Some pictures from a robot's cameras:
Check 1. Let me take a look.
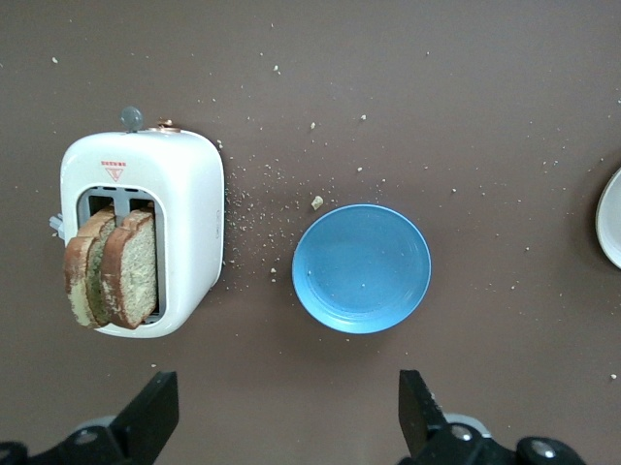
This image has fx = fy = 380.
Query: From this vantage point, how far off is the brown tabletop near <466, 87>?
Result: 48.7 centimetres.
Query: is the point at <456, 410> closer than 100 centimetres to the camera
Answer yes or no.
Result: Yes.
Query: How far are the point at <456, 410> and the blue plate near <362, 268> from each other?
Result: 30.5 centimetres.
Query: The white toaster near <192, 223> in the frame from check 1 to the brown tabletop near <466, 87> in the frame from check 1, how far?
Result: 38.4 centimetres.
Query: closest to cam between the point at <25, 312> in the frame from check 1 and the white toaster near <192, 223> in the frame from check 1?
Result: The white toaster near <192, 223> in the frame from check 1.
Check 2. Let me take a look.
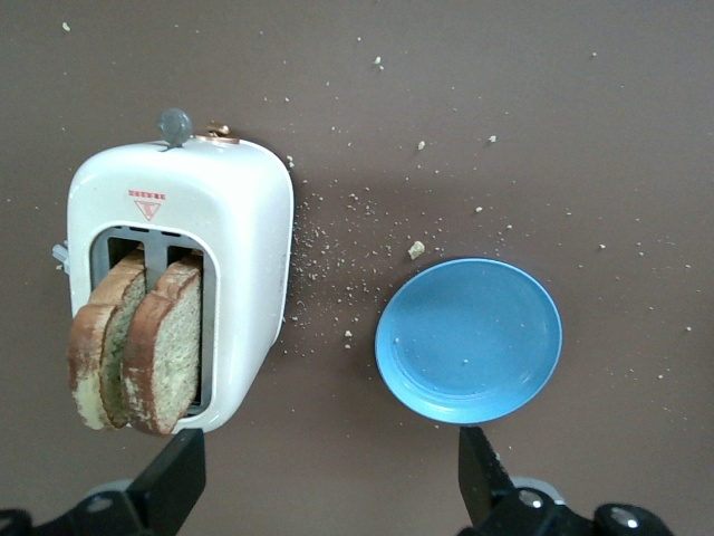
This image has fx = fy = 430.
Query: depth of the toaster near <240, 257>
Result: 29.6 centimetres.
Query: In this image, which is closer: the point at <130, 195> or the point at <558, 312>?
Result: The point at <130, 195>.
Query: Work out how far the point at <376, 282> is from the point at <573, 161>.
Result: 22.8 centimetres.
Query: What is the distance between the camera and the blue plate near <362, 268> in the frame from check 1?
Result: 55.2 centimetres.
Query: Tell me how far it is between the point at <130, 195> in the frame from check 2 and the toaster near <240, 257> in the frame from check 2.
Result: 7.9 centimetres.
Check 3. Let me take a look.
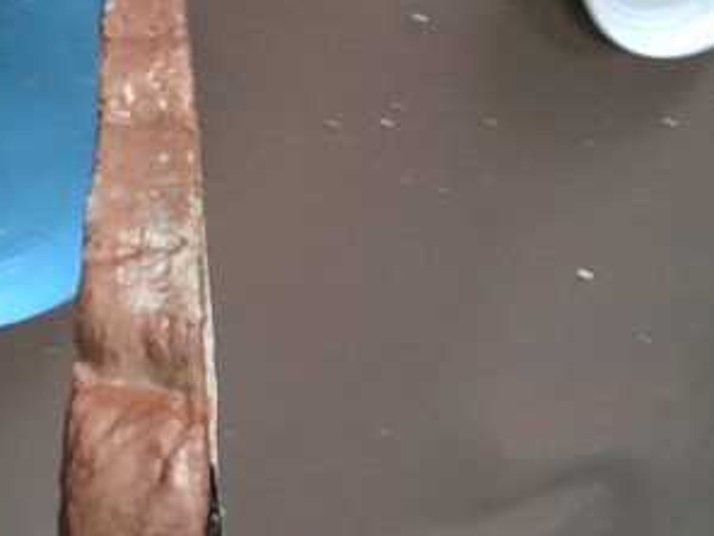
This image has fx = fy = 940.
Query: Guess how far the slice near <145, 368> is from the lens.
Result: 12.4 centimetres.
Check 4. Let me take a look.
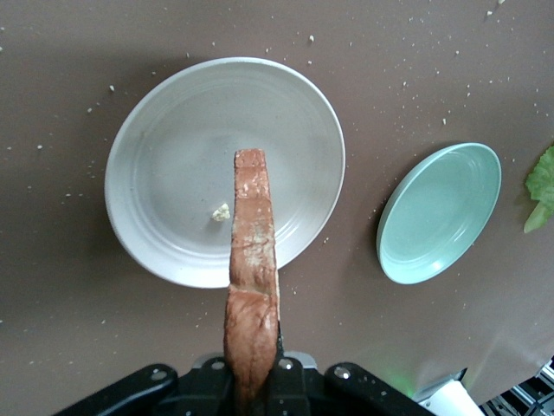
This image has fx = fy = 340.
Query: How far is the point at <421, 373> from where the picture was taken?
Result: 71.1 centimetres.
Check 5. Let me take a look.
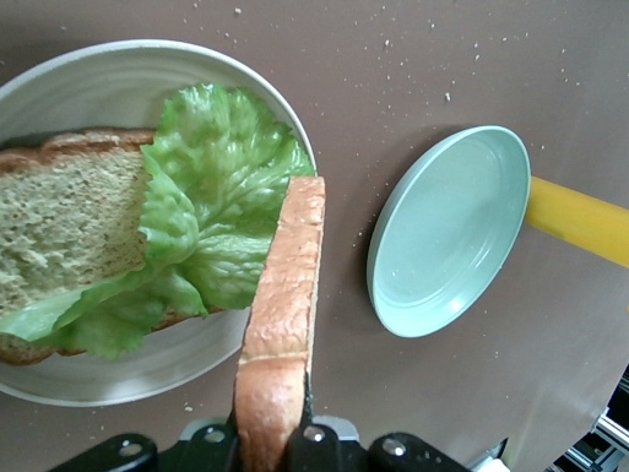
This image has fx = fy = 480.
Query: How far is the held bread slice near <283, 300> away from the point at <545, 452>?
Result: 118.9 centimetres.
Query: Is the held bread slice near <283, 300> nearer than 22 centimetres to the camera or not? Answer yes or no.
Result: Yes.
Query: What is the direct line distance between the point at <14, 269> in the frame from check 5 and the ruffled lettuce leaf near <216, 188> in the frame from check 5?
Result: 9.9 centimetres.
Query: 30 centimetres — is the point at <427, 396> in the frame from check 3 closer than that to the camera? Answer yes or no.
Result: No.
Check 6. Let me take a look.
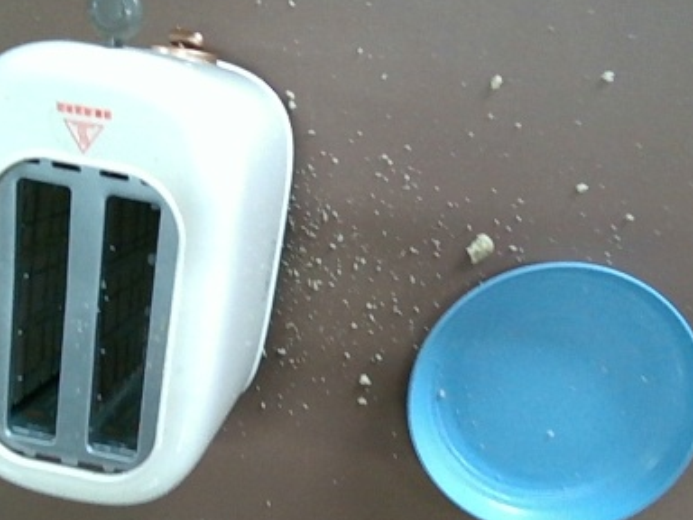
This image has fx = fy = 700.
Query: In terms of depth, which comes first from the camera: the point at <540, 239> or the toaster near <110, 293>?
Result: The toaster near <110, 293>.
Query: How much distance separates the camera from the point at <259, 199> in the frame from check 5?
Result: 25.9 centimetres.
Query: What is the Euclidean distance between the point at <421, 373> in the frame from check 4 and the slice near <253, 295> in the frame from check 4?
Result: 73.7 centimetres.
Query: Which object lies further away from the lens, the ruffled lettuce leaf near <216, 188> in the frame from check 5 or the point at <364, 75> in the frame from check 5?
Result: The point at <364, 75> in the frame from check 5.
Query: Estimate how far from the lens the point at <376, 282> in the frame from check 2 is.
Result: 46.4 centimetres.
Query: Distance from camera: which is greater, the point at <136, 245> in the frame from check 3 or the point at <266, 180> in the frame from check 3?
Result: The point at <266, 180> in the frame from check 3.
